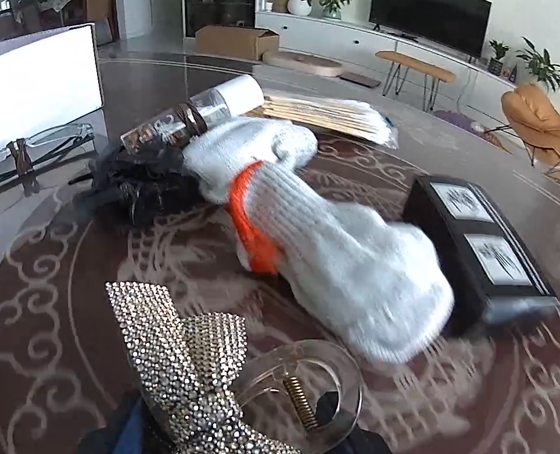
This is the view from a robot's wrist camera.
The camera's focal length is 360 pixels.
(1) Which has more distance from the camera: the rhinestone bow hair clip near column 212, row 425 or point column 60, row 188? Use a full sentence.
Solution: In terms of distance to the camera, between point column 60, row 188 and the rhinestone bow hair clip near column 212, row 425 the larger belongs to point column 60, row 188.
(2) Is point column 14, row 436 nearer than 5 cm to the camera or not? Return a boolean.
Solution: False
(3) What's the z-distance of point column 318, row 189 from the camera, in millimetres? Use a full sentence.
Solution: Measured from the camera, point column 318, row 189 is 226 mm away.
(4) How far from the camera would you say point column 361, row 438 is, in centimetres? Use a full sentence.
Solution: Relative to the camera, point column 361, row 438 sits at a depth of 8.2 cm.
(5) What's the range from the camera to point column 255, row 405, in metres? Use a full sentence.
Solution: From the viewpoint of this photo, point column 255, row 405 is 0.113 m away.
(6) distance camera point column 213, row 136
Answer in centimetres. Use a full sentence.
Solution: The estimated depth of point column 213, row 136 from the camera is 19.7 cm.
